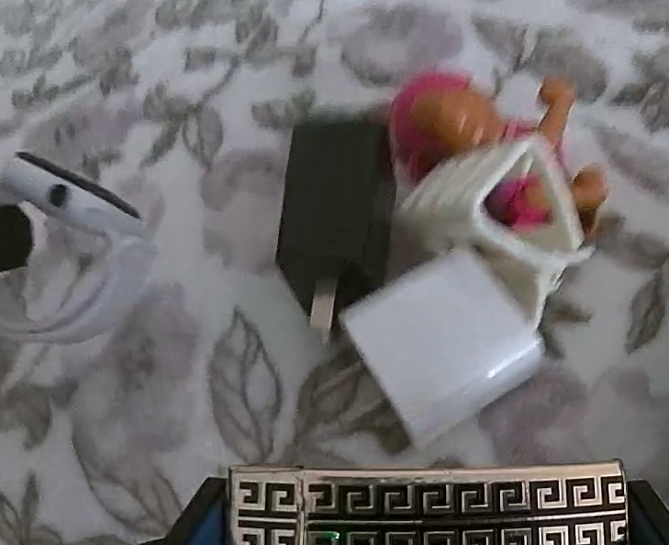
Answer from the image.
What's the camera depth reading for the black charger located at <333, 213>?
0.157 metres

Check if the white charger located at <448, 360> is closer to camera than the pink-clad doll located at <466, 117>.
Yes

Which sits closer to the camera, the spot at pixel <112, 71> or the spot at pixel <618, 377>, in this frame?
The spot at pixel <618, 377>

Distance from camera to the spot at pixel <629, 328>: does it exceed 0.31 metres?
No

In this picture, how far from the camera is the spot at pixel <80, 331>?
0.124 metres

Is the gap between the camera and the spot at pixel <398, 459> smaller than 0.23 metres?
Yes

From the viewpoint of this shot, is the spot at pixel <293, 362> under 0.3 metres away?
Yes

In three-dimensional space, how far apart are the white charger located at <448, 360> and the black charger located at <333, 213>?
0.052 metres

